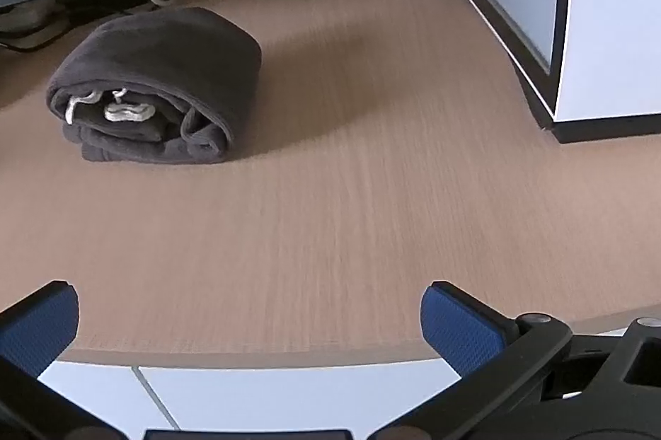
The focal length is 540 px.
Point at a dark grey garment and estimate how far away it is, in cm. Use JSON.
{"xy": [189, 64], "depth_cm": 38.3}
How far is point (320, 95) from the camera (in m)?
0.43
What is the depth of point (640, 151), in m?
0.30
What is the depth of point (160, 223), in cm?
34.2
